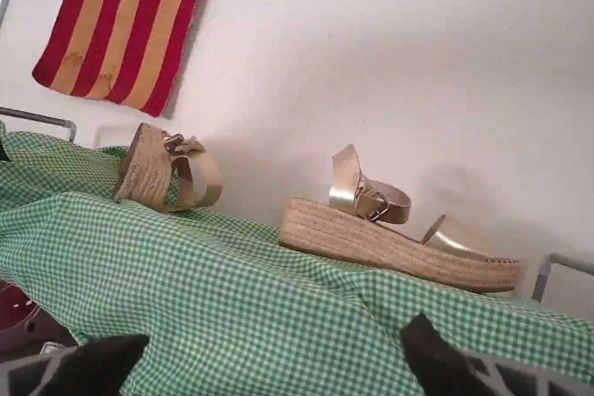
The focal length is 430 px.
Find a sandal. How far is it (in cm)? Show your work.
Location: (158, 154)
Opposite edges: (124, 159), (221, 185)
Apparent size = sqrt((221 - 124)**2 + (185 - 159)**2) = 100 px
True size ~ 12.8 cm
Distance = focal length * true size / apparent size = 430 * 12.8 / 100 = 55.0 cm
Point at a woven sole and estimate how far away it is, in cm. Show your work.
Location: (318, 229)
Opposite edges: (283, 219), (517, 283)
Apparent size = sqrt((517 - 283)**2 + (283 - 219)**2) = 243 px
True size ~ 24.2 cm
Distance = focal length * true size / apparent size = 430 * 24.2 / 243 = 42.8 cm
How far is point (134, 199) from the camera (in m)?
0.525
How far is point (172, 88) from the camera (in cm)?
78.4
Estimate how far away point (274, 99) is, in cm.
72.4
